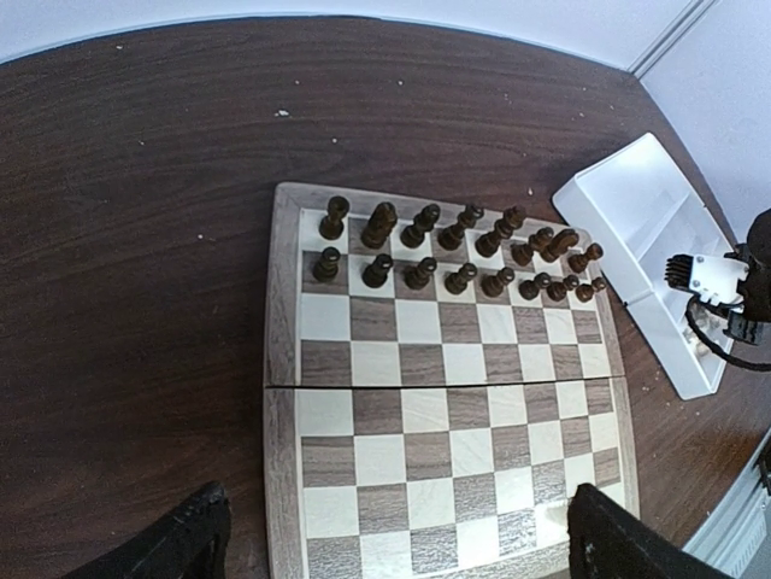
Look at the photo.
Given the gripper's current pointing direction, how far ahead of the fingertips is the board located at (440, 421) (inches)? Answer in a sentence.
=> Projected onto the approach axis, the distance from the fingertips to the board located at (440, 421) comes to 5 in.
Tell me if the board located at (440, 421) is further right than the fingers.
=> Yep
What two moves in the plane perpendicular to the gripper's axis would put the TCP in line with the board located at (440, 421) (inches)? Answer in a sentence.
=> The sideways and vertical offset from the gripper's axis to the board located at (440, 421) is 1 in to the right and 3 in down.
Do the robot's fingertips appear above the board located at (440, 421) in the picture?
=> Nope.
